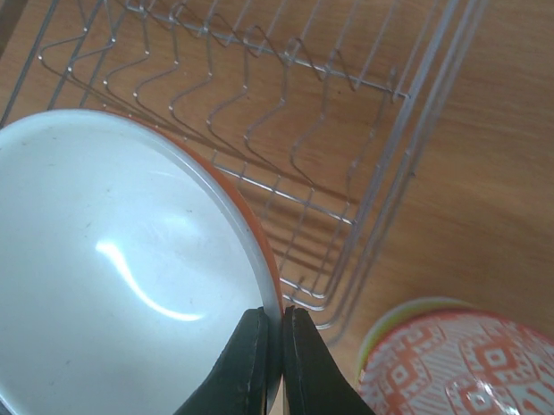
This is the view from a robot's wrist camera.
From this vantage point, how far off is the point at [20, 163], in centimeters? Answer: Its depth is about 10.7 cm.
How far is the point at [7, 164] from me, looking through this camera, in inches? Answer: Roughly 4.2 in from the viewpoint.
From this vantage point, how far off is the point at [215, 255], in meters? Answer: That's 0.133 m.
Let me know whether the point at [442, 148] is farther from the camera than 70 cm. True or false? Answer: false
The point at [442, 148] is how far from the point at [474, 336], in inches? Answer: It comes to 6.1 in.
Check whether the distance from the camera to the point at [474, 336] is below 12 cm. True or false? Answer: false
